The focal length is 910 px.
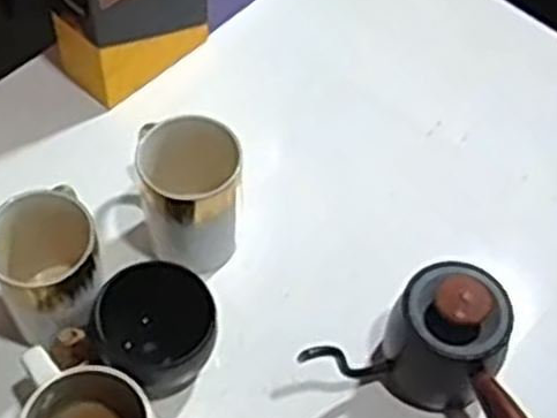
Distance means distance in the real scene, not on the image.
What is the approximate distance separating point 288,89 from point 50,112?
203 mm

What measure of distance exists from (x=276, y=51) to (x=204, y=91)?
7.3cm

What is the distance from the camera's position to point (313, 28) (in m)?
0.816

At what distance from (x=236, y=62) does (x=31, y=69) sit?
178 mm

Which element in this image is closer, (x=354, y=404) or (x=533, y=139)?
(x=354, y=404)

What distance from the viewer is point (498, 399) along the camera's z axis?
564 mm

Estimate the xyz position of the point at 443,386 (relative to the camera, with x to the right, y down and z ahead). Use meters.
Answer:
(0.111, 0.120, 0.618)

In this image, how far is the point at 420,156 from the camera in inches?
29.86

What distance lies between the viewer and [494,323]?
0.568 metres

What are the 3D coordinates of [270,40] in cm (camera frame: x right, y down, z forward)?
(-0.7, -14.9, 80.1)

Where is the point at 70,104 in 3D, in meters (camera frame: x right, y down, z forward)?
(-0.174, -0.088, 0.753)

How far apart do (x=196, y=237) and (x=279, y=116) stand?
0.168 m

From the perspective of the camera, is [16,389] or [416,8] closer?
[16,389]

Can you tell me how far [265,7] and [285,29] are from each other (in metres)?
0.031

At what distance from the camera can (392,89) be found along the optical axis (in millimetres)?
777

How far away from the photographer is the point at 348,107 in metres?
0.775

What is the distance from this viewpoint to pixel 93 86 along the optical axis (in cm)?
75.3

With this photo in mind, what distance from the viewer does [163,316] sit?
24.47 inches

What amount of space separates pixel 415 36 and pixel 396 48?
2.3 cm

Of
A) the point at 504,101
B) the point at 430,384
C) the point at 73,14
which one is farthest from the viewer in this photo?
the point at 504,101

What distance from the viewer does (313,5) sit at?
2.750 ft

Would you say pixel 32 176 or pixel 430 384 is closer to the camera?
pixel 430 384

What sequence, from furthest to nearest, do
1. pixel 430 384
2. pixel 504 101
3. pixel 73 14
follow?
pixel 504 101 > pixel 73 14 > pixel 430 384
